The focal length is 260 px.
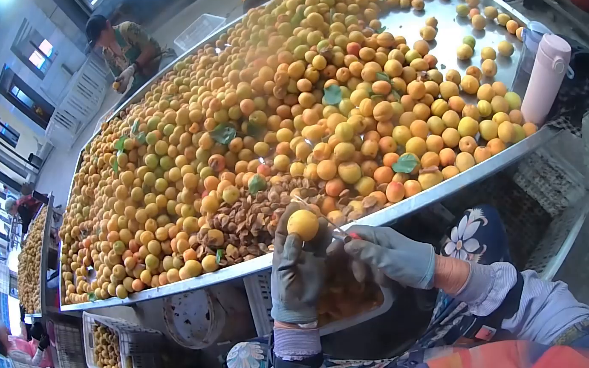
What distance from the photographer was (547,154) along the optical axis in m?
0.447

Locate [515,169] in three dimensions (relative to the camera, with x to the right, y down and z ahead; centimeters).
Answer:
(73.4, -3.8, 64.7)

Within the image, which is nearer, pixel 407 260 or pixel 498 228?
pixel 407 260

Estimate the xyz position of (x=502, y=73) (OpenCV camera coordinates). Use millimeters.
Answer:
(526, -280, 468)

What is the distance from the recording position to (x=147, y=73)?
1.389 metres

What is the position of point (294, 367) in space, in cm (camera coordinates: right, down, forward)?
(-0.7, 24.2, 28.5)

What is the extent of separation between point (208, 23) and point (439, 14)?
178.8cm

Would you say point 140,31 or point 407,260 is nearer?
point 407,260

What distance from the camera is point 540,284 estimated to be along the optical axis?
20.6 cm

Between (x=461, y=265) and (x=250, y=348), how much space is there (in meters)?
0.399

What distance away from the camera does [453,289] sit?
0.851 ft

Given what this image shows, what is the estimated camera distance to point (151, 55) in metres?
1.312

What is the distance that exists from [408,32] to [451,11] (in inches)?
8.49

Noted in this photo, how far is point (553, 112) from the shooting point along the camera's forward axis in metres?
0.316

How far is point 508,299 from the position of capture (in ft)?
0.760

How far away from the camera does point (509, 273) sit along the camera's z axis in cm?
23.4

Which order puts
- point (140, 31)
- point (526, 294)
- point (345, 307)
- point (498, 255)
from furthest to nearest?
point (140, 31)
point (345, 307)
point (498, 255)
point (526, 294)

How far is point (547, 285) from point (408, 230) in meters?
0.611

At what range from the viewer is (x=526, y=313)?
0.202 m

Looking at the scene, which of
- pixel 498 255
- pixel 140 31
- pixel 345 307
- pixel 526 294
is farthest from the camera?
pixel 140 31

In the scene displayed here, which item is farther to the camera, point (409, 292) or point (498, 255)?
point (409, 292)

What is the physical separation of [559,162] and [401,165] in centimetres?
50.0

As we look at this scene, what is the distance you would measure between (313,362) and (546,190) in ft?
2.685
